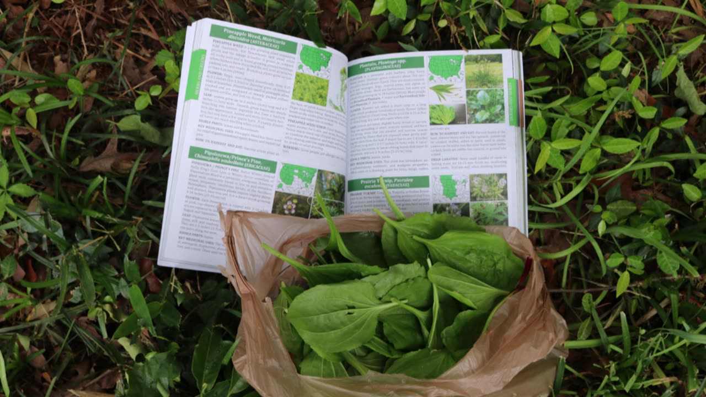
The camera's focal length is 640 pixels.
Prompt: Could you estimate how far the left book page at x=251, y=135 is from the camera?
Response: 21.2 in

Prompt: how wide would u say the left book page at x=251, y=135 is
Response: 6.1 in

Prompt: Tell which is farther away: the foraging field guide book at x=338, y=135 or the pile of green leaves at x=394, y=296.
Response: the foraging field guide book

Prompt: is the right book page at x=439, y=135 over 2 in wide
Response: yes

Prompt: width of the pile of green leaves at x=394, y=296?
Response: 7.2 in

Prompt: If you measured the foraging field guide book at x=338, y=135 with a tape, what would you get along its longest side?
Response: 11.7 in

